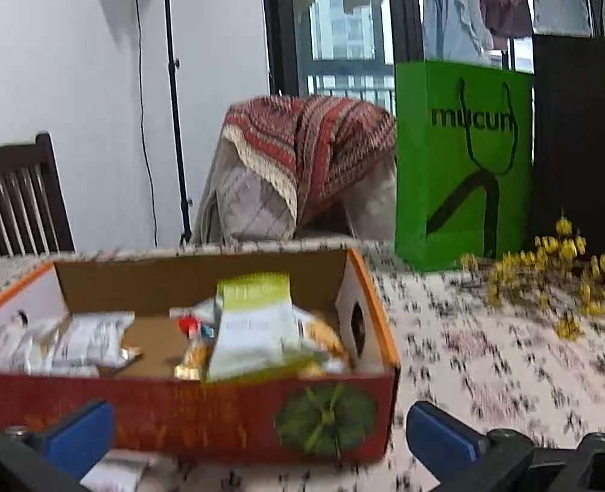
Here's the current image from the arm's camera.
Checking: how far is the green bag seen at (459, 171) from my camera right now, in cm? I'd estimate 53.5 cm.
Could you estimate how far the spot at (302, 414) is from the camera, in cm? 23.6 cm or so.
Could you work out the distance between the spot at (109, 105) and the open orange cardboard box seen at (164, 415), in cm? That's roughly 166.2 cm.
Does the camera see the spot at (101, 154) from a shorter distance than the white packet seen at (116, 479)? no
